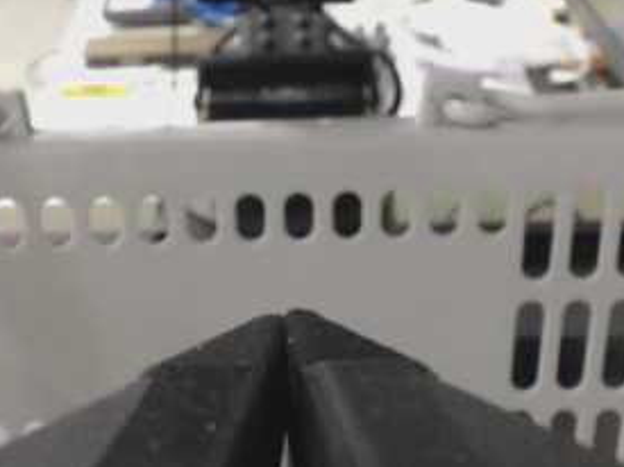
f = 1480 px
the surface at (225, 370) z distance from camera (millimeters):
127
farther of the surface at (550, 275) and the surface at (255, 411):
surface at (550, 275)
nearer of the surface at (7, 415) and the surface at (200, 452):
surface at (200, 452)
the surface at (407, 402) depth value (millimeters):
116
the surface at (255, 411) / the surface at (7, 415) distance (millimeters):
400
